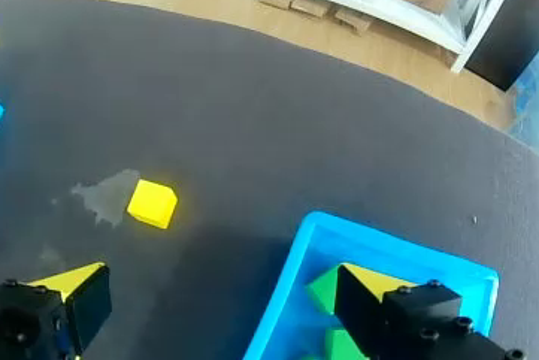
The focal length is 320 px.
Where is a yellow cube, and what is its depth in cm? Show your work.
Position in the image: (153, 202)
Opposite edges: (133, 196), (172, 210)
Span in the image = √((172 - 133)² + (210 - 196)²) = 41 px
True span ≈ 3.5 cm
Distance = focal length × true span / span in the image = 320 × 3.5 / 41 = 27.3 cm
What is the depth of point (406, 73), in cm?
120.7
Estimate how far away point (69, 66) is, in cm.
36.9
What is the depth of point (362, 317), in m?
0.086
